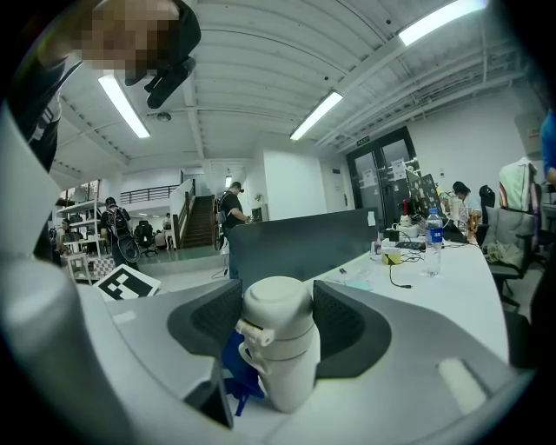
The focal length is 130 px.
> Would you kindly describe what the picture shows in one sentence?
The picture shows a wide-angle view of a gripper around a white object at a table, in a large, bright workspace with several people, a dark partition and a staircase in the background.
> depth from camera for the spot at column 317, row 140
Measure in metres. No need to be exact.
3.0m
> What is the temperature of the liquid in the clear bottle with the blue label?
The temperature of the liquid cannot be determined from the photo.
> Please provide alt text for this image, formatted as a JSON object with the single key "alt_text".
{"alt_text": "Wide-angle view from a gripper holding a white object above a table, with people in a bright open workspace behind."}
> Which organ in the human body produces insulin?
The pancreas
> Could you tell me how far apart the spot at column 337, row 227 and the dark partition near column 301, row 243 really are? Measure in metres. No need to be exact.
0.2m
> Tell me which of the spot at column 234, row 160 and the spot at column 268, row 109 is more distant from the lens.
the spot at column 234, row 160
